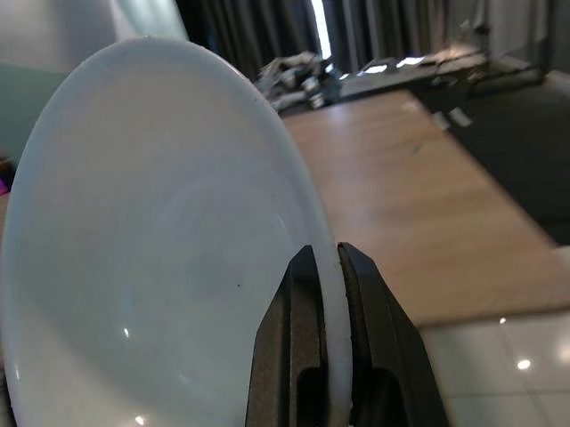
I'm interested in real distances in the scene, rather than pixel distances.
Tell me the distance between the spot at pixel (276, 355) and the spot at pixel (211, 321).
7.4 cm
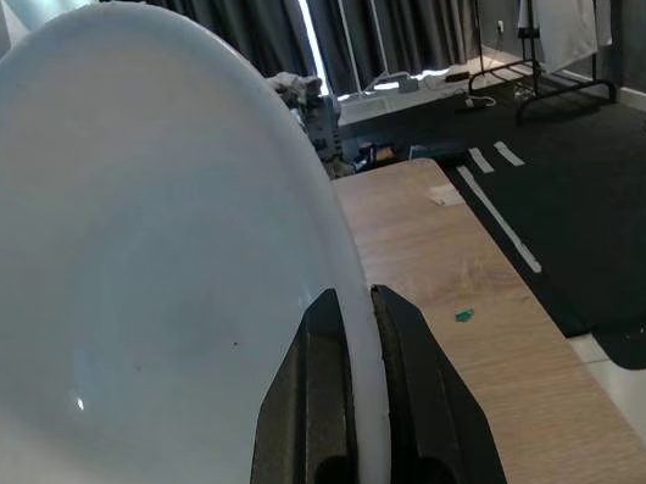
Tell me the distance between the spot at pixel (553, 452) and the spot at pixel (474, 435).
19.4 cm
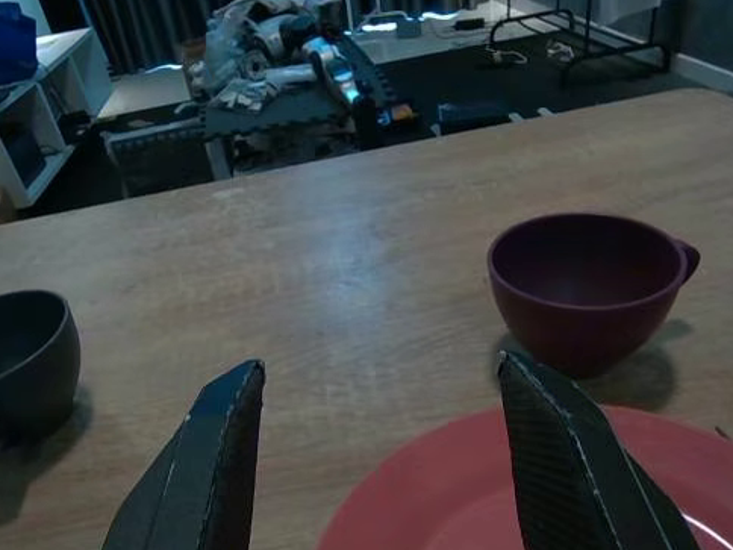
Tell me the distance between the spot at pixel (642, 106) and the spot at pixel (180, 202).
48.9 cm
